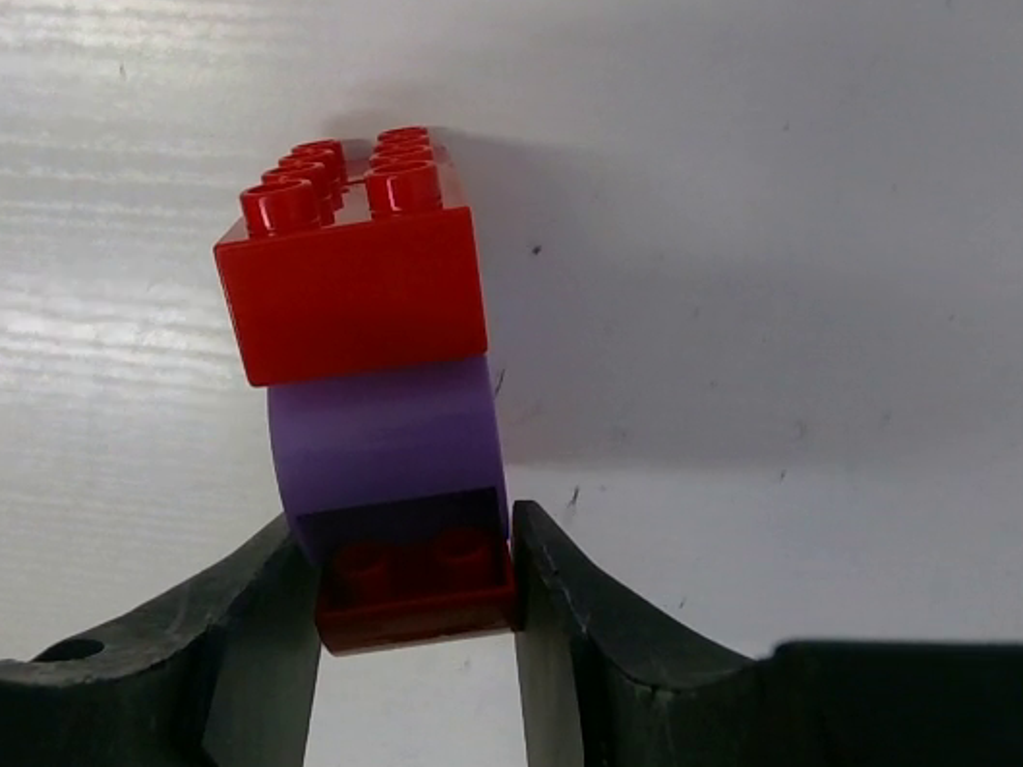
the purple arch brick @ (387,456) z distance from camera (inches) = 4
